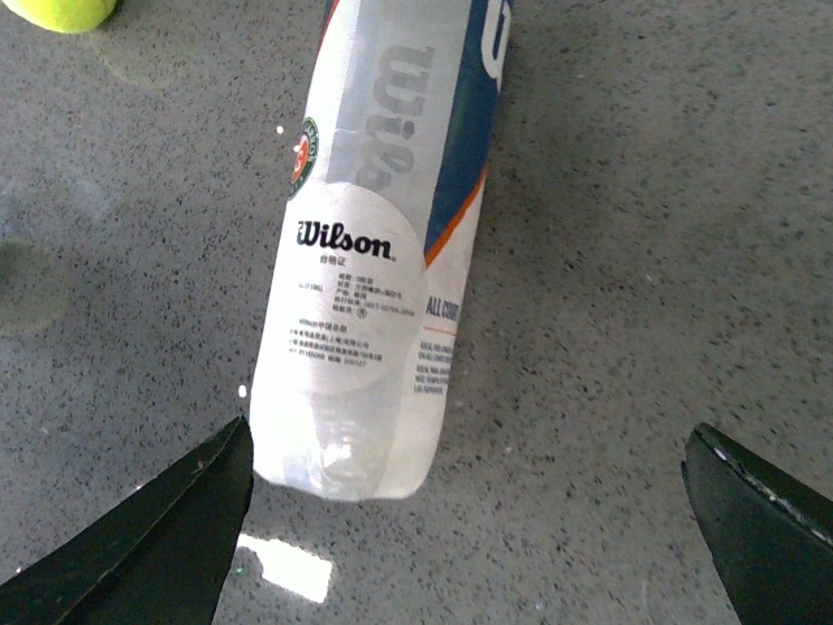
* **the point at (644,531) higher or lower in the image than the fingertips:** lower
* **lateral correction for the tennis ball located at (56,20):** left
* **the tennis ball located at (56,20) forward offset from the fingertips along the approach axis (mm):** 269
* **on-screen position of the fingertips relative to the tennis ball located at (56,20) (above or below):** below
